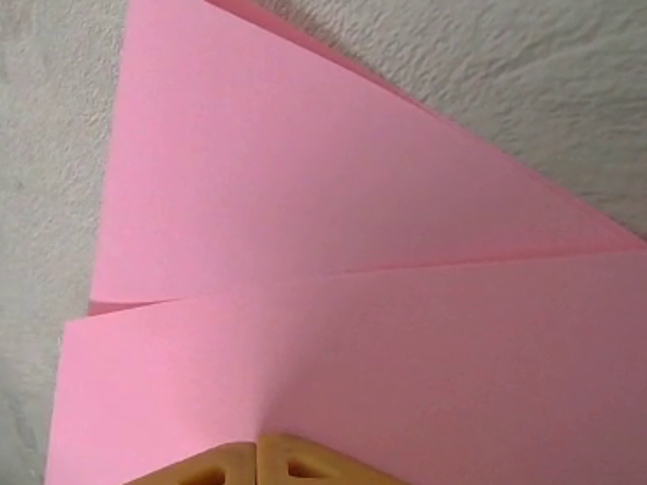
Comparing how far the surface at (266, 470) and the surface at (637, 194) are from the camera, the nearer is the surface at (637, 194).
Looking through the camera, the surface at (456, 125) is about 6.2 cm away.
Looking through the camera, the surface at (92, 401) is about 12.1 cm away.
The 3D distance between the surface at (456, 125) and the surface at (266, 470) comes to 4.4 cm.
The surface at (338, 86) sits 6.9 cm from the camera.
